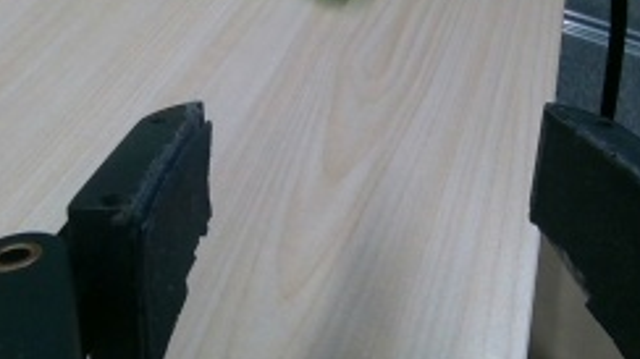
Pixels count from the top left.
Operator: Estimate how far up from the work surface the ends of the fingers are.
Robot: 68 millimeters
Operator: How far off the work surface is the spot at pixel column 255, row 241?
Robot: 0 millimeters
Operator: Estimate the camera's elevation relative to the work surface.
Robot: 156 millimeters
